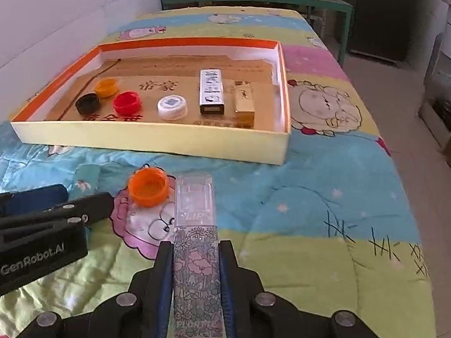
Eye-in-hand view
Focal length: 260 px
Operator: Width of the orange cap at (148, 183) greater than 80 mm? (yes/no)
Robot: No.
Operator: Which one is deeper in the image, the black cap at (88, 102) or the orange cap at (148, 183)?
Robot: black cap
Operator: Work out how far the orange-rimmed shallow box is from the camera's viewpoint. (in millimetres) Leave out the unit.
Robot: 192
